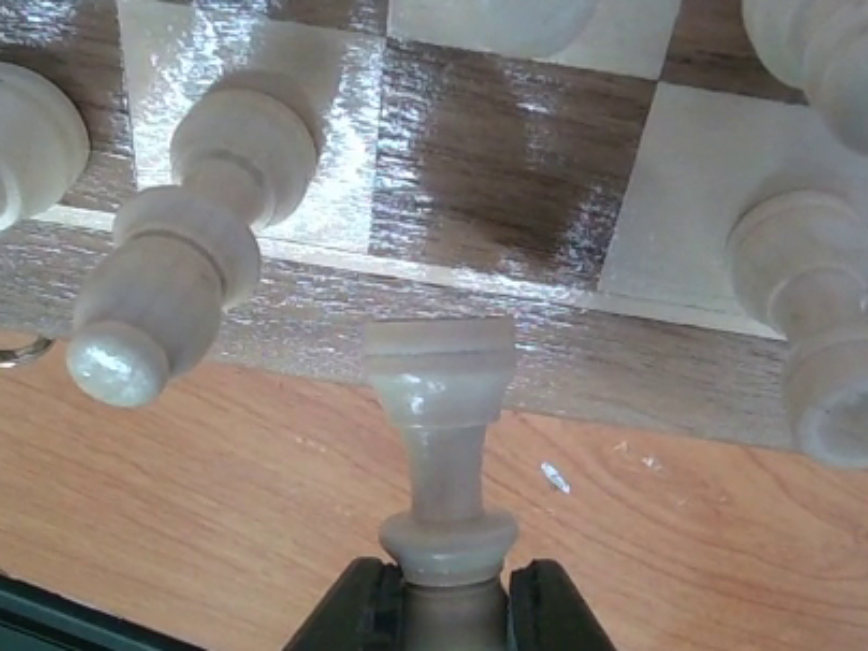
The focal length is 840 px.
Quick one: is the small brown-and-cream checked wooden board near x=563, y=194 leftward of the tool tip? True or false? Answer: false
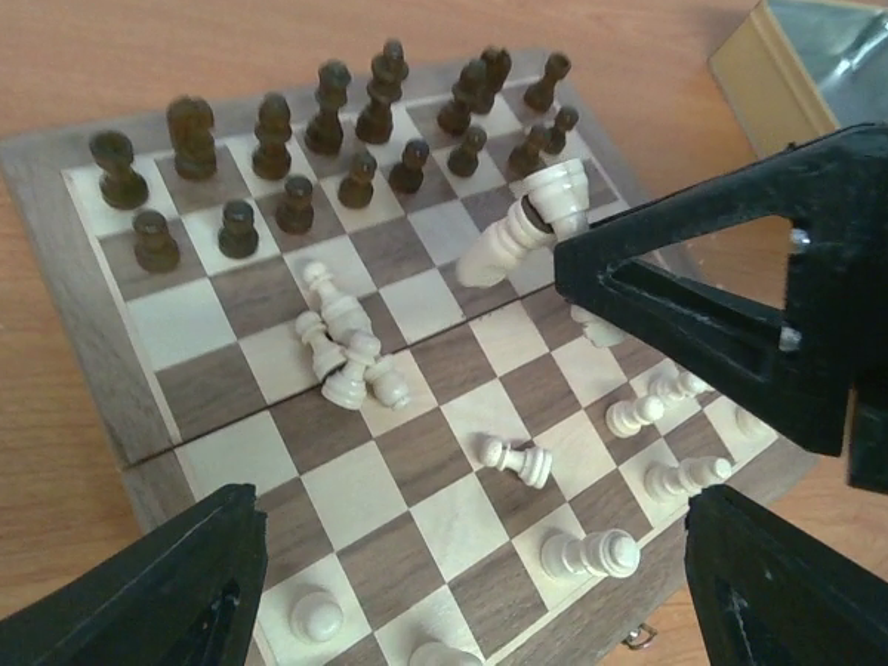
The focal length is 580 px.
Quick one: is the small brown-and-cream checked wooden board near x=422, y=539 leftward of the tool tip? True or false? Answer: true
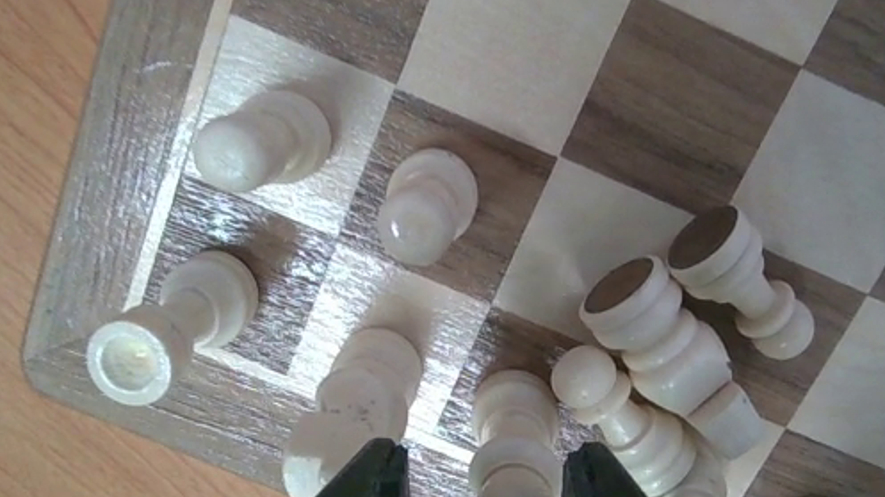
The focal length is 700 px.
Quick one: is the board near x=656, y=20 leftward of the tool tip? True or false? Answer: false
